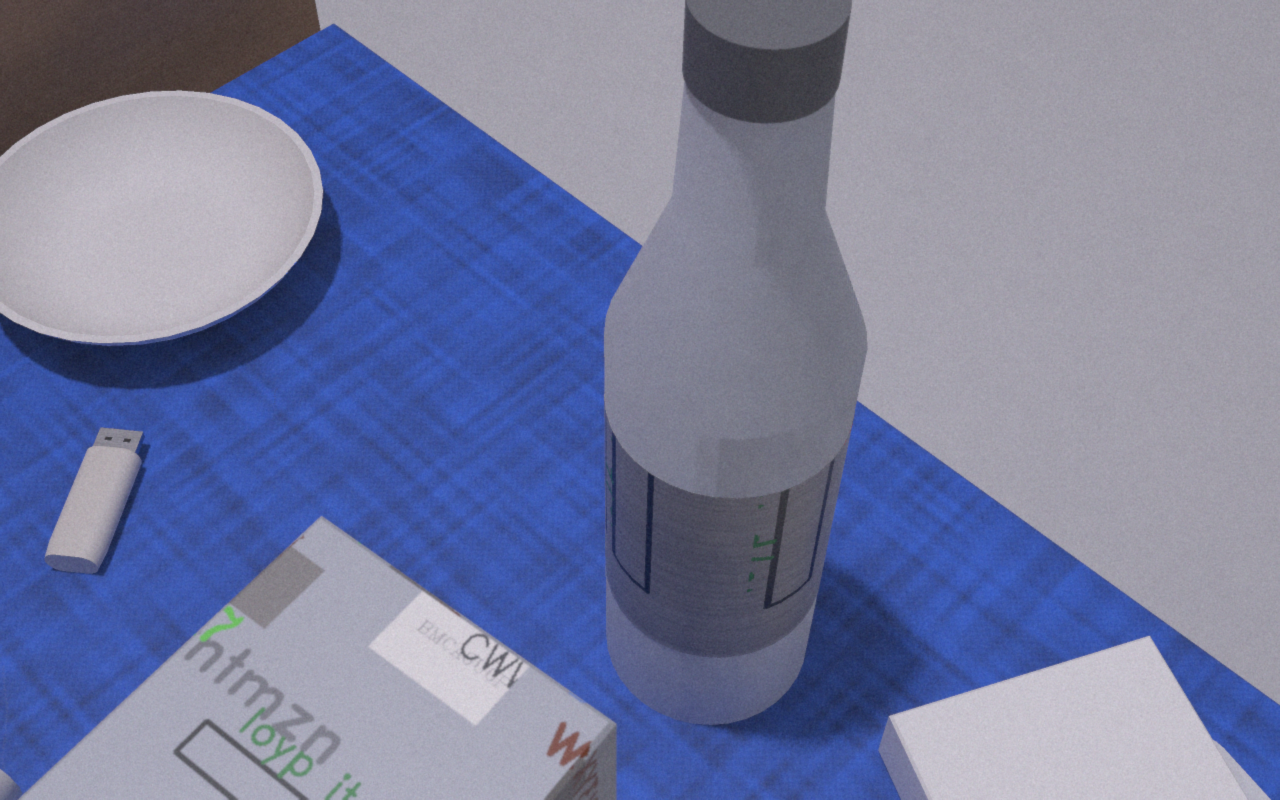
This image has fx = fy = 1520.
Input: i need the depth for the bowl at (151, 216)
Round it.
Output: 0.55m
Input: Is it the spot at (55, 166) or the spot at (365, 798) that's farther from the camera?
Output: the spot at (55, 166)
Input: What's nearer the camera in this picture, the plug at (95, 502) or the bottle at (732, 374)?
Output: the bottle
